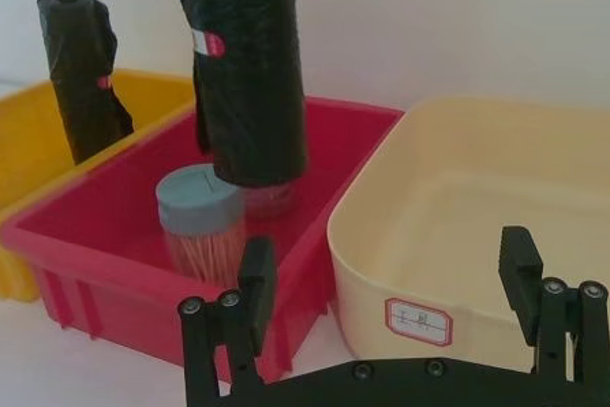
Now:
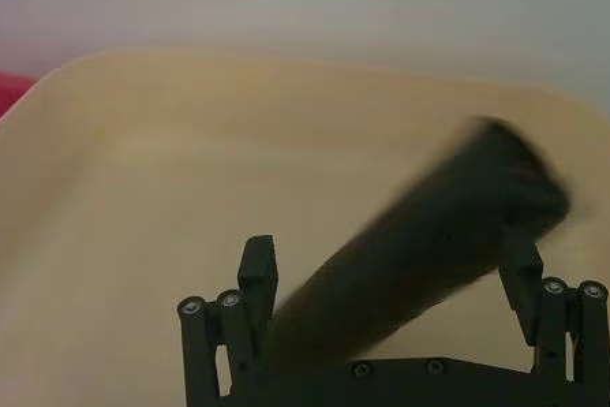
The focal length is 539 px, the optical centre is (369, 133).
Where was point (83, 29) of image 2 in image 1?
[398, 98]
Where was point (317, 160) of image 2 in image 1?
[606, 209]
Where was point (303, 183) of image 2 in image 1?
[600, 224]
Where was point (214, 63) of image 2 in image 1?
[531, 117]
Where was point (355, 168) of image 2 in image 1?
out of view
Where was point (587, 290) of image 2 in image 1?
on the gripper
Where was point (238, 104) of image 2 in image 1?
[540, 155]
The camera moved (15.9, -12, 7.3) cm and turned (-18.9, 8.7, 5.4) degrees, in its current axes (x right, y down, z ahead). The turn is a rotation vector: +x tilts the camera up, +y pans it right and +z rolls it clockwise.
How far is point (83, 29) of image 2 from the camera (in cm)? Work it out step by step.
Same point in image 1: (398, 98)
Lens distortion: small
Corrected for the turn = (398, 98) rotated by (18.9, -8.7, -5.4) degrees = (302, -91)
Disparity in x = 302 - 83 = 219 px
Pixels from centre = 302 - 369 = -67 px
Depth = (focal length · move right - pixels from centre · move ahead) / disparity = (539 · 15.9 - (-67) · 7.3) / 219 = (8570.1 - (-489.1)) / 219 = 9059.2 / 219 = 41.4 cm
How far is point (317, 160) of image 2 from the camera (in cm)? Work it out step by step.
Same point in image 1: (606, 209)
Lens distortion: small
Corrected for the turn = (606, 209) rotated by (18.9, -8.7, -5.4) degrees = (513, 12)
Disparity in x = 513 - 317 = 196 px
Pixels from centre = 513 - 369 = 144 px
Depth = (focal length · move right - pixels from centre · move ahead) / disparity = (539 · 15.9 - 144 · 7.3) / 196 = (8570.1 - 1051.2) / 196 = 7518.9 / 196 = 38.4 cm
